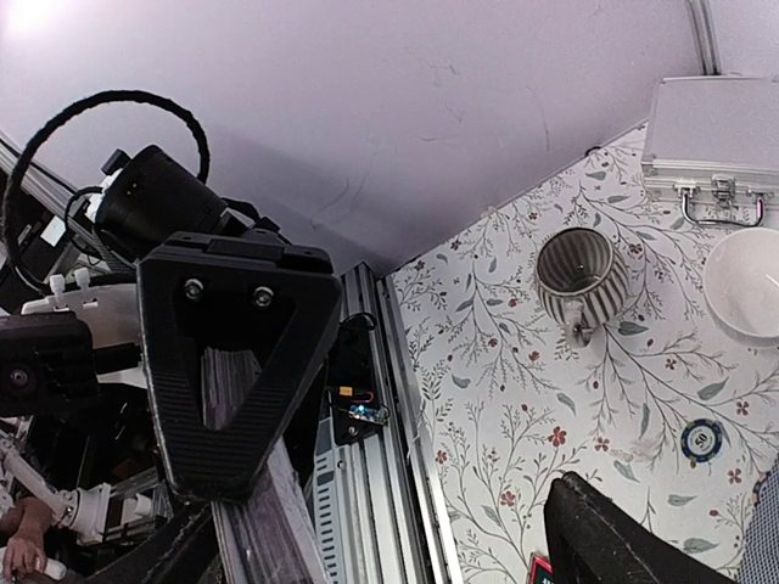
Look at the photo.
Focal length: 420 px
**Is the striped mug on the gripper's right or left side?**
right

**Relative to the gripper, how far over to the left or right is the white bowl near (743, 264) in inches? A rough figure will do. Digits only. Use signs: + is left.**
-13

